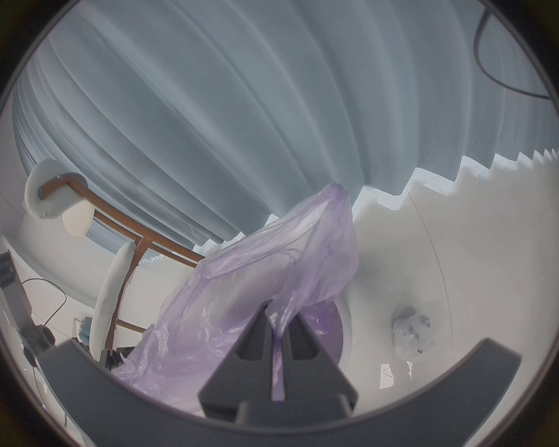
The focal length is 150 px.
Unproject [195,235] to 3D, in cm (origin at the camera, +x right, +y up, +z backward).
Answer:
(-46.9, -6.2, -78.5)

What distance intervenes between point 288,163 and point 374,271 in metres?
0.372

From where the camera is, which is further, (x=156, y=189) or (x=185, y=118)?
(x=156, y=189)

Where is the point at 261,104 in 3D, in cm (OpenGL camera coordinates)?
(-4.3, 28.1, -29.6)

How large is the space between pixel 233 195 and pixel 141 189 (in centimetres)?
37.3

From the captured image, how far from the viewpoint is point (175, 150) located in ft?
1.135

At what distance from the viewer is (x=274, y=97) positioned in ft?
0.839

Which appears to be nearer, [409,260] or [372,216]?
[409,260]

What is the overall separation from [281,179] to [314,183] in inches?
4.45

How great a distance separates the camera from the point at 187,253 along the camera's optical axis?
0.425 m

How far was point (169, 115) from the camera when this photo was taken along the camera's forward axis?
300 millimetres

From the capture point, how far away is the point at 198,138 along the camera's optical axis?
14.57 inches

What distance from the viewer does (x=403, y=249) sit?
0.318 m

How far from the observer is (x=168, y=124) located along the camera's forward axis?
12.13 inches

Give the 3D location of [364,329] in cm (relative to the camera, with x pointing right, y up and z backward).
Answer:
(20.0, -24.6, -28.3)

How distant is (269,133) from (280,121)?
46 mm

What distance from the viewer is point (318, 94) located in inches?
8.68

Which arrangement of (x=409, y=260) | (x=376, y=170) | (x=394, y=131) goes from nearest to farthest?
(x=394, y=131) → (x=409, y=260) → (x=376, y=170)

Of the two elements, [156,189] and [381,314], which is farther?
[156,189]

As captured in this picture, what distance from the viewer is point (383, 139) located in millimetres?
276

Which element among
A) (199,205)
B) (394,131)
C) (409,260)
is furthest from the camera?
(199,205)

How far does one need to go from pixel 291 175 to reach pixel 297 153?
2.87 inches

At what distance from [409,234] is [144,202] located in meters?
0.978
